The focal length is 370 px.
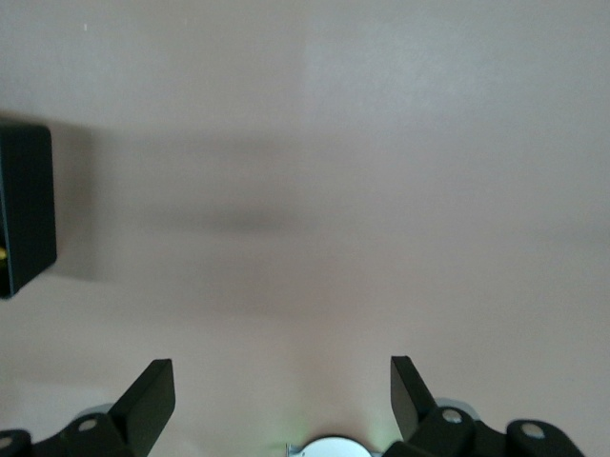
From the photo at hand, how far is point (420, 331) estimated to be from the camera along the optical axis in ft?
2.010

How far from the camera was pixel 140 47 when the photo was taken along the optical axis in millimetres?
488

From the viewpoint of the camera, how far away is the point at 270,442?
0.712 m

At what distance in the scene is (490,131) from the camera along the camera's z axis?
50.3 centimetres

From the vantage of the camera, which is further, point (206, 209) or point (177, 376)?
point (177, 376)

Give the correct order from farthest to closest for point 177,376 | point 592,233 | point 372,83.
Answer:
1. point 177,376
2. point 592,233
3. point 372,83

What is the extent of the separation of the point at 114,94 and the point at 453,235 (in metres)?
0.528

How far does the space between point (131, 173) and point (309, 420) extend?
0.535 m

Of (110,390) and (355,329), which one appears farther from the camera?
(110,390)

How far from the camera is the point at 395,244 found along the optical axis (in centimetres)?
56.3

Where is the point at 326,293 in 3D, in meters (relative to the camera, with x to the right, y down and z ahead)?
(0.031, 0.103, 0.597)

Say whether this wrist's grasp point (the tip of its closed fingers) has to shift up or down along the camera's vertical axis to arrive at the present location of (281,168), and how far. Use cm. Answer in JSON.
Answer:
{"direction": "up", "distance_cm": 14.9}

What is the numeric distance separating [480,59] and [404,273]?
1.040ft

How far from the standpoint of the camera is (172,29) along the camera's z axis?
47.9cm

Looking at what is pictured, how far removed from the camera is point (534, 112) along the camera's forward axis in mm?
492

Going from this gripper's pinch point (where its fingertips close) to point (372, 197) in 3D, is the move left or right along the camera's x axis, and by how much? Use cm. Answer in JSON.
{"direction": "right", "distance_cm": 10.6}

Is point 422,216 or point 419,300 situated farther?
point 419,300

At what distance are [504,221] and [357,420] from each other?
44.1 cm

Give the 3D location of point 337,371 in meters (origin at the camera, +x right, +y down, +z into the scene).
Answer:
(0.054, 0.250, 0.648)

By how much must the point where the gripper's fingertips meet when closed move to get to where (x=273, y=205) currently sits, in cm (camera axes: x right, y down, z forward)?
(-4.0, -9.7, 38.8)

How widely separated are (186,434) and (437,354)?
1.656 ft

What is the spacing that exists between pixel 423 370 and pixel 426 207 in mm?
297

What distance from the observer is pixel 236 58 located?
0.487 m

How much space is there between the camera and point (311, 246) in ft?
1.873

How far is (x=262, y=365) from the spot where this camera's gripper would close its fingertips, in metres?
0.523

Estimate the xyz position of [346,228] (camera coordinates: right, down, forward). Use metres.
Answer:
(0.059, -0.003, 0.558)

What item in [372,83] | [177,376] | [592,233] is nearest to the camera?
[372,83]
